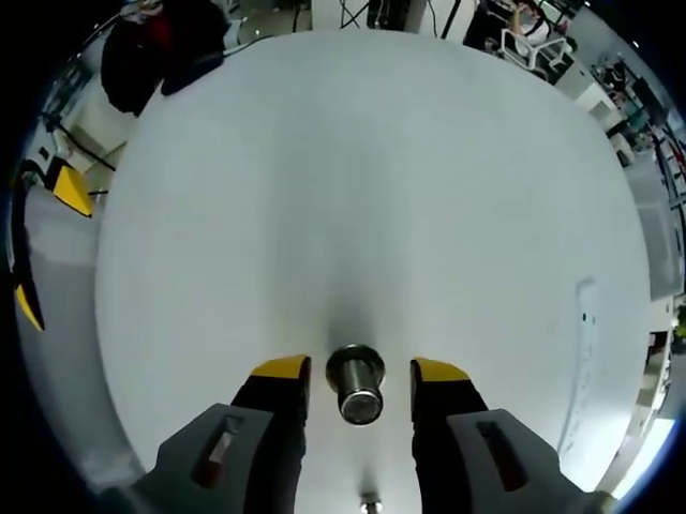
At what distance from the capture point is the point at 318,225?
0.16 metres

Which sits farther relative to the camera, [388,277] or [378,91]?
[378,91]

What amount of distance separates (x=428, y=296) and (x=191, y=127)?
0.936ft

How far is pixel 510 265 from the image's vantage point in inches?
6.21

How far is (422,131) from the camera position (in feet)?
0.58

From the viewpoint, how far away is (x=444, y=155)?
17.2 cm

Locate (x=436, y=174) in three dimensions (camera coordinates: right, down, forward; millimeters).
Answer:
(70, -72, 168)

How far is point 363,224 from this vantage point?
0.516ft

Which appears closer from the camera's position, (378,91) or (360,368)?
(360,368)

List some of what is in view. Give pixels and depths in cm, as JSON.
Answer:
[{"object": "large bolt", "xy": [356, 383], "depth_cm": 9.0}]

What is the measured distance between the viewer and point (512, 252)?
0.16 metres

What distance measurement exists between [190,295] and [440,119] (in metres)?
0.27

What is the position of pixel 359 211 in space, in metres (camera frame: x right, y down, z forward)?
(0.006, -0.036, 0.159)

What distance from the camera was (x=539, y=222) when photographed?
168 millimetres

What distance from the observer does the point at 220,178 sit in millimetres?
159

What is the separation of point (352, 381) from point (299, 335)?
0.06 m

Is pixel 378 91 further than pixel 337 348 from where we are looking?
Yes

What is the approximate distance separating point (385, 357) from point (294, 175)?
0.15 m
